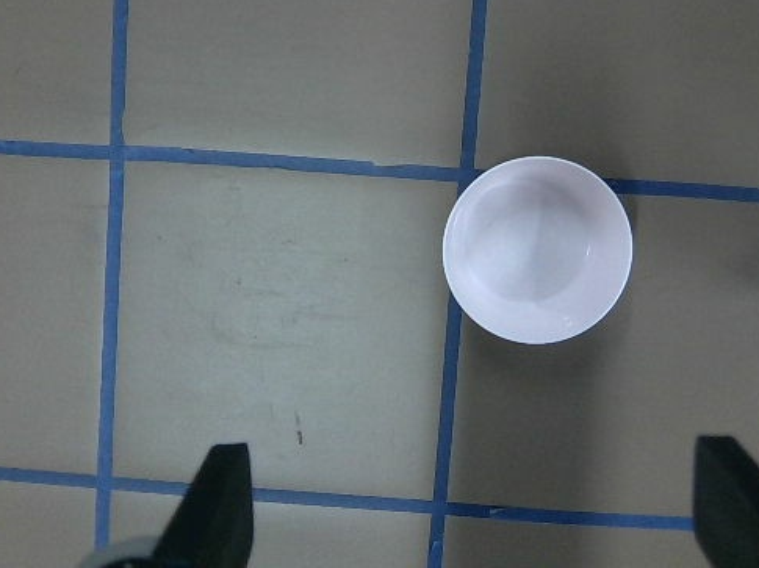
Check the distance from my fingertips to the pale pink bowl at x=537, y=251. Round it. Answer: 35 cm
